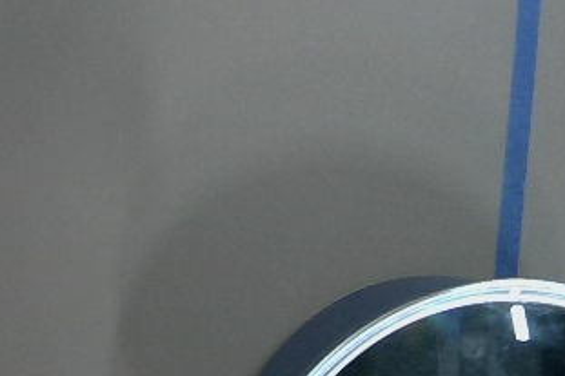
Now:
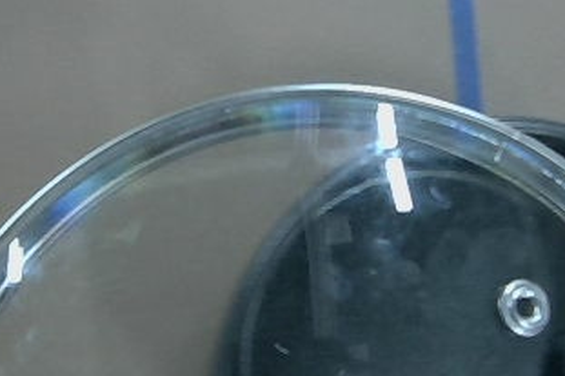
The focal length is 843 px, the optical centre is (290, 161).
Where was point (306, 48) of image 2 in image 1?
[368, 154]
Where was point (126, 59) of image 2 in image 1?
[199, 136]
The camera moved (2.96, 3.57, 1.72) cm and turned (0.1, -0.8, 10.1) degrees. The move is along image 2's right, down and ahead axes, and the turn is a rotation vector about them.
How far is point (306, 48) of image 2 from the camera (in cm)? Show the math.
Match in image 1: (368, 154)
Lens distortion: small
Corrected for the turn = (368, 154) rotated by (-0.1, 0.8, -10.1) degrees = (378, 141)
Shift in y = 141 − 48 = 93 px
Pixels from centre = 141 − 161 = -20 px
Depth = (focal length × move down − pixels from centre × move ahead) / shift = (843 × 3.57 − (-20) × 1.72) / 93 = (3009.51 − (-34.4)) / 93 = 3043.91 / 93 = 32.7 cm
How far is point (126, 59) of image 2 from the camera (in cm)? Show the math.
Match in image 1: (199, 136)
Lens distortion: small
Corrected for the turn = (199, 136) rotated by (-0.1, 0.8, -10.1) degrees = (208, 153)
Shift in y = 153 − 59 = 94 px
Pixels from centre = 153 − 161 = -8 px
Depth = (focal length × move down − pixels from centre × move ahead) / shift = (843 × 3.57 − (-8) × 1.72) / 94 = (3009.51 − (-13.76)) / 94 = 3023.27 / 94 = 32.2 cm
